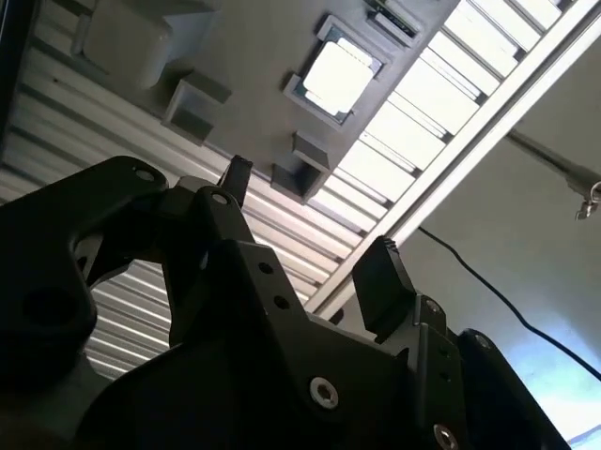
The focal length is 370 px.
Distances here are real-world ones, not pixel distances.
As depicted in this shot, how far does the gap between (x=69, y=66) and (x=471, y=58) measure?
0.316 metres

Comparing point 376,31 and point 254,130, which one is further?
point 254,130

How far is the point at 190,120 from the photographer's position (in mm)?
292

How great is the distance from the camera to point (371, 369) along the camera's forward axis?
0.080 m

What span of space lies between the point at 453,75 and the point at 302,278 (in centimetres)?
24.3

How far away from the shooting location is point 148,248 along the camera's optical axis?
0.324 ft

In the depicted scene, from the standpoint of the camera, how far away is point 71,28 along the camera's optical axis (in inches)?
10.81

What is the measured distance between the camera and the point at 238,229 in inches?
3.84

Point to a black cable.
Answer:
(493, 290)

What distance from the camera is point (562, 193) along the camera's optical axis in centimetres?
128.0

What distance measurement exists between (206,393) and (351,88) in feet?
0.850

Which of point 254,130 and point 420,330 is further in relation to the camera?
point 254,130

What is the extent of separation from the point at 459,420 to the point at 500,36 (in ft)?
0.999

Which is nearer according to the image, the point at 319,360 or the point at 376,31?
the point at 319,360

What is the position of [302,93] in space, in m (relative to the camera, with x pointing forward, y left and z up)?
(0.285, -0.002, 0.101)

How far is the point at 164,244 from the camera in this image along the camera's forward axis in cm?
10.1

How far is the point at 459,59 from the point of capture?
0.290 meters

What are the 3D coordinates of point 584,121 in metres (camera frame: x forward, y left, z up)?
(1.150, -0.891, 0.323)
